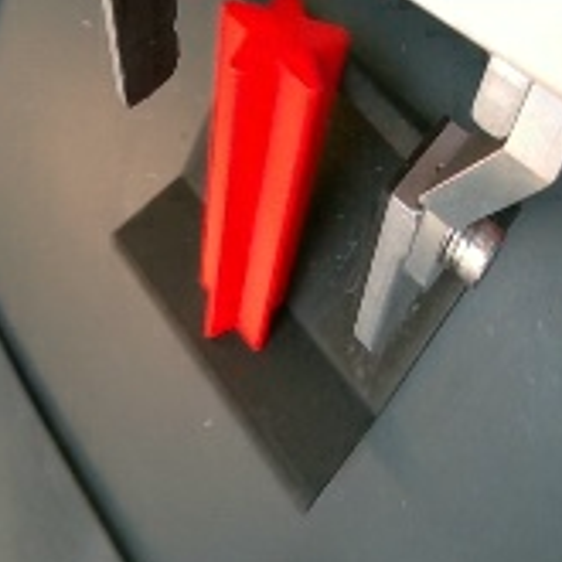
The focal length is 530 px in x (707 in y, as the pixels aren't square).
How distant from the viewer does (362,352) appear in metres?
0.213

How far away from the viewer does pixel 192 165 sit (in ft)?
0.798

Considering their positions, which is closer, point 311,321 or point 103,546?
point 311,321

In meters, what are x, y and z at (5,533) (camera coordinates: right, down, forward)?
(-0.153, 0.106, 0.280)

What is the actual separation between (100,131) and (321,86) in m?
0.175

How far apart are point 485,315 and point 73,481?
22.7 cm

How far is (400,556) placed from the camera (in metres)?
0.220

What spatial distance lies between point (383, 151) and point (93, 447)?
0.205 metres

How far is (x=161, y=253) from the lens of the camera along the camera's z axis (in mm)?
228

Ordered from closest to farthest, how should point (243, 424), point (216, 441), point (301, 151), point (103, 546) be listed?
point (301, 151)
point (243, 424)
point (216, 441)
point (103, 546)

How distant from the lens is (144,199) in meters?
0.266

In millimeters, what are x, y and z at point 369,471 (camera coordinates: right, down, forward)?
(36, 59, 223)

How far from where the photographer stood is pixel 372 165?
0.205 m

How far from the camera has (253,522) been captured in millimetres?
251

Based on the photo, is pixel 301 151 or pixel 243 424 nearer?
pixel 301 151

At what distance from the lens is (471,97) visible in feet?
0.641

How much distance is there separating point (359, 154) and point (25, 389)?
0.230 meters

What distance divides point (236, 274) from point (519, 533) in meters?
0.124

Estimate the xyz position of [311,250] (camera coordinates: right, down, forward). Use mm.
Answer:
(12, -9, 220)

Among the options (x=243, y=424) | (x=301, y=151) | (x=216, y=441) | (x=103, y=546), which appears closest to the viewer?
(x=301, y=151)

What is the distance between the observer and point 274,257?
0.177 meters

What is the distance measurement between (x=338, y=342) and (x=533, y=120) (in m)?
0.132

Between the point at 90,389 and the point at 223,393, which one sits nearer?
the point at 223,393
